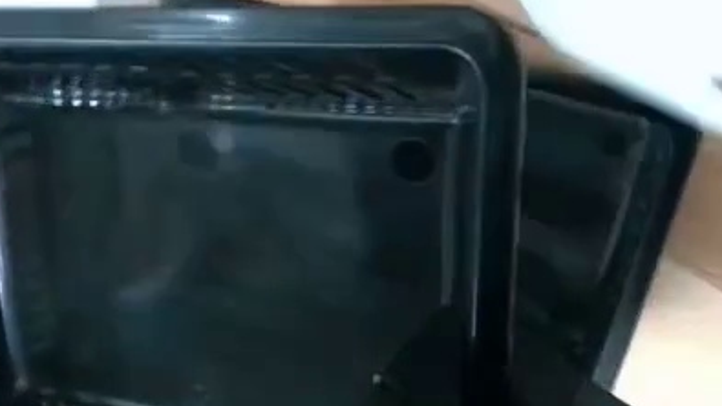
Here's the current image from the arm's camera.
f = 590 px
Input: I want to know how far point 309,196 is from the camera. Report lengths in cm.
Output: 15.4 cm.
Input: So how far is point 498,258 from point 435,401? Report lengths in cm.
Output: 2.1 cm.
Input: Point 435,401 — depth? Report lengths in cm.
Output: 6.6 cm.
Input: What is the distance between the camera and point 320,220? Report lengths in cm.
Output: 15.4 cm.
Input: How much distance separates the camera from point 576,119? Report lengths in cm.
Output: 16.4 cm.
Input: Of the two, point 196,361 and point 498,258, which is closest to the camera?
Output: Point 498,258.
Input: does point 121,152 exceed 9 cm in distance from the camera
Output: Yes.
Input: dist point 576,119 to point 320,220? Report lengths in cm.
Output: 7.7 cm.
